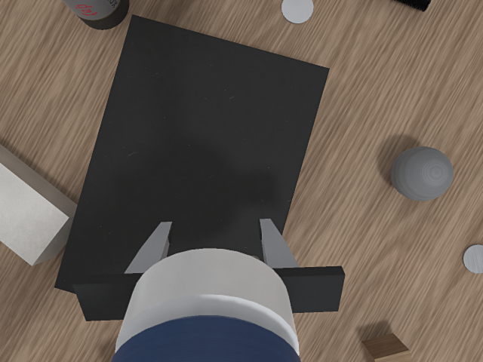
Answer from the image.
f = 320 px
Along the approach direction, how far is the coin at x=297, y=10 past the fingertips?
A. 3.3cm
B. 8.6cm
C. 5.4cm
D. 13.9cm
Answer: D.
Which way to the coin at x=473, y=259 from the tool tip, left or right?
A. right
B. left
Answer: A.
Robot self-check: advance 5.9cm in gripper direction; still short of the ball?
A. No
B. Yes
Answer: A.
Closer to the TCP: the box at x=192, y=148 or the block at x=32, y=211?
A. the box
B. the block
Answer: A.
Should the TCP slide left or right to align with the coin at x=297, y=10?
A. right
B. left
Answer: A.
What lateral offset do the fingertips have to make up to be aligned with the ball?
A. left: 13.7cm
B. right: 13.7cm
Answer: B.
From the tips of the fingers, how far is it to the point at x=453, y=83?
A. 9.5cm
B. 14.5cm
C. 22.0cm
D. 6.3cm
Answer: C.
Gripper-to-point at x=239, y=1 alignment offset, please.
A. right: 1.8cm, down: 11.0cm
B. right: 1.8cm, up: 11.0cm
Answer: B.
